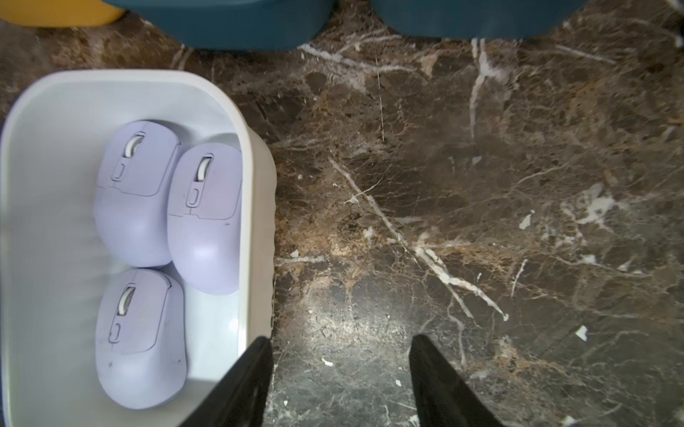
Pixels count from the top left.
1. Give the position of the lavender wireless mouse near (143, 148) in the camera frame (x right, y down, z forward), in centimeters.
(-14.5, -4.4, 17.7)
